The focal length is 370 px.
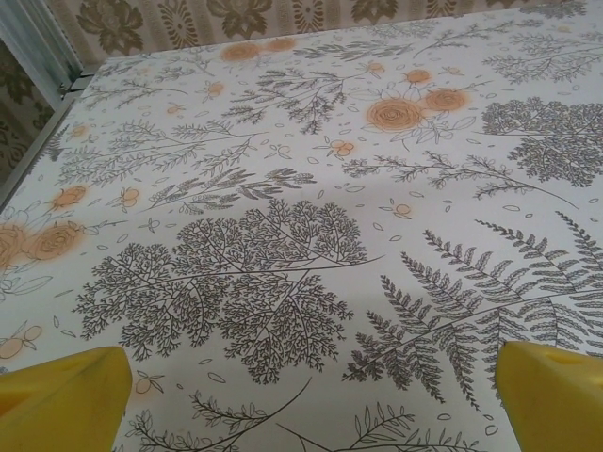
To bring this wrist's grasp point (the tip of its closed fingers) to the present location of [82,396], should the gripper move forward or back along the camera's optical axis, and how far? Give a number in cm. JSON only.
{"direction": "back", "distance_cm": 1.8}

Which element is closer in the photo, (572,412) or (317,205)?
(572,412)

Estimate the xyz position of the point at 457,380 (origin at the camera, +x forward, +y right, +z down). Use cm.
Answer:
(15.0, 6.3, 6.3)

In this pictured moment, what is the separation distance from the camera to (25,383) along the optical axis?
72 mm

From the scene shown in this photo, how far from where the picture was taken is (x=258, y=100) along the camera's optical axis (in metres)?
0.302

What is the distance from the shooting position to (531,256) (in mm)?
182

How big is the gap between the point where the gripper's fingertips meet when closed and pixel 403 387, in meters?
0.076

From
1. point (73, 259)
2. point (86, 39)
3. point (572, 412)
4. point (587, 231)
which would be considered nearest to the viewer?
point (572, 412)

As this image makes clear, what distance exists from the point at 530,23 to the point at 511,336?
0.318 meters

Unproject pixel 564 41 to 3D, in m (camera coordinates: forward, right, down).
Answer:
(0.307, 0.220, -0.156)

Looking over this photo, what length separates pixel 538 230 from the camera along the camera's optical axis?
19.1 centimetres

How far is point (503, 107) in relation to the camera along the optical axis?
0.261m

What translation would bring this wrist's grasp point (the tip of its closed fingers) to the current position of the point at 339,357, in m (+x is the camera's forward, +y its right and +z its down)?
(0.067, 0.014, 0.023)

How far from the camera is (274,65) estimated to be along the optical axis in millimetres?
337

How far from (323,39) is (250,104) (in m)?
0.122

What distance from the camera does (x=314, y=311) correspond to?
0.177 metres

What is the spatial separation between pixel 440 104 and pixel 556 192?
0.346 ft

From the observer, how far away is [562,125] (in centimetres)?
24.1

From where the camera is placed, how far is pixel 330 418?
0.479 feet

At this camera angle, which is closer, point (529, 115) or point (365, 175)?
point (365, 175)

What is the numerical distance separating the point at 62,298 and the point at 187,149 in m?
0.129

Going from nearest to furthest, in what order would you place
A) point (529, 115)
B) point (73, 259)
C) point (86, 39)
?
point (73, 259) < point (529, 115) < point (86, 39)

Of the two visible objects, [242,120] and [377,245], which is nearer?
[377,245]

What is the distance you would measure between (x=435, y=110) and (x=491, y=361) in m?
0.182

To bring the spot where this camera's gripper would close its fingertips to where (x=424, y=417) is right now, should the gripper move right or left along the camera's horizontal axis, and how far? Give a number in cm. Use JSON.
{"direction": "right", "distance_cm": 4.5}

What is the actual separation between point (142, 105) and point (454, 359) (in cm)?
30.6

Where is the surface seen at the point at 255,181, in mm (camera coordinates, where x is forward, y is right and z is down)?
(239, -32, -30)
